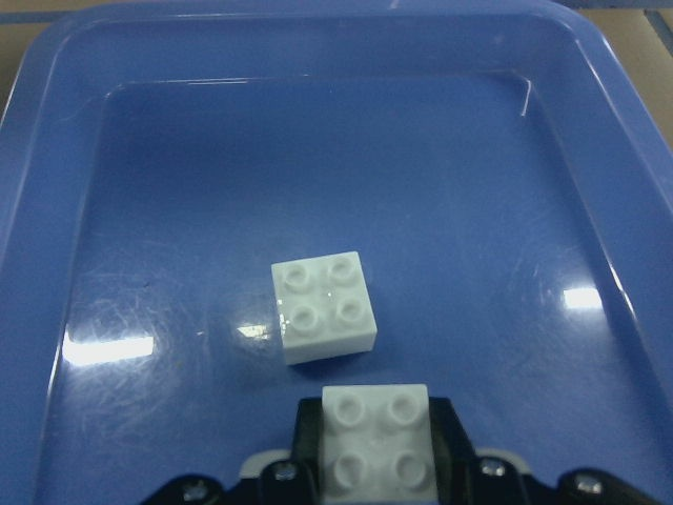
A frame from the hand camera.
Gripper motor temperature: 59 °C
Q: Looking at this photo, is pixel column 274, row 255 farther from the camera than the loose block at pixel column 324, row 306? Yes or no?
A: Yes.
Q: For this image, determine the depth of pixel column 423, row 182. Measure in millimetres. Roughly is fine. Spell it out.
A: Two hundred twenty-one millimetres.
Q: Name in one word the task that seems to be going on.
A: Stacking
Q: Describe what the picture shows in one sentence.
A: A black gripper holds a white toy brick with four studs over a blue tray, where a similar white brick is lying.
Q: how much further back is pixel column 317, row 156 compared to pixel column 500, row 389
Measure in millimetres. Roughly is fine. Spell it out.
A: Fifty-two millimetres.
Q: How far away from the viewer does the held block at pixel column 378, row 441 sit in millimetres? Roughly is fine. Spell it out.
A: One hundred thirty-nine millimetres.
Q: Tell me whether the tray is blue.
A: Yes, the tray is blue.
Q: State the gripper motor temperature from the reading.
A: 59 °C
